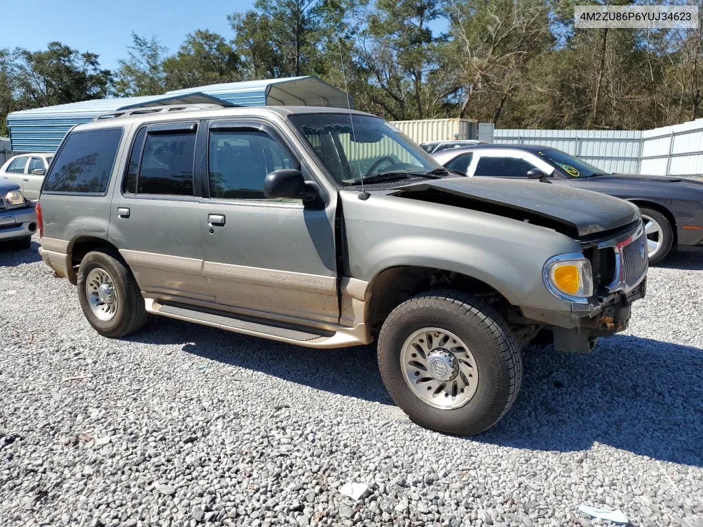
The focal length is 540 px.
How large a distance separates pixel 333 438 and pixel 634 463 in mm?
1697

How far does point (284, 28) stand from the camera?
4438 cm

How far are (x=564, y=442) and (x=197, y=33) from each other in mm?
52481

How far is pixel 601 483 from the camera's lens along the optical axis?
9.25 feet

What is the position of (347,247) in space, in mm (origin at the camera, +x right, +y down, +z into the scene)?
(-27, -105, 3512)

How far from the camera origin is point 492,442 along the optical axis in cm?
324

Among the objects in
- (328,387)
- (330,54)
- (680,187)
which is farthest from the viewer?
(330,54)

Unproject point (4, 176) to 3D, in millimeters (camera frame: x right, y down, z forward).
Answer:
(-8608, -2157, 13438)

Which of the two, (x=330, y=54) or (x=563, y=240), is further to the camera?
(x=330, y=54)

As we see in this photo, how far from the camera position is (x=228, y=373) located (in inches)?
169

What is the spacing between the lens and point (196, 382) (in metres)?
4.12

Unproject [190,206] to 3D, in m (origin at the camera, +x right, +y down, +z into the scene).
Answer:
(-1.25, -0.45, 4.22)

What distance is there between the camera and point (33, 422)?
3.53 meters

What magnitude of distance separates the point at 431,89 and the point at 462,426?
3403 cm

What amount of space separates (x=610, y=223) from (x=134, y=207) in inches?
143

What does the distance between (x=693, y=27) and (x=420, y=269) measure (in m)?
27.9

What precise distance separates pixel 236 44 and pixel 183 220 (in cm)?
4772

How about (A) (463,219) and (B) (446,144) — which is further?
(B) (446,144)

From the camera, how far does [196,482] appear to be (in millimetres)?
2871

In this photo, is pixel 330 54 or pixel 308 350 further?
pixel 330 54

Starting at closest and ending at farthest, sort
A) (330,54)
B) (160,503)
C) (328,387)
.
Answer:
(160,503) < (328,387) < (330,54)

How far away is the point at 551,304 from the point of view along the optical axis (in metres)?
2.91

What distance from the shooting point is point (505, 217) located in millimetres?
3080
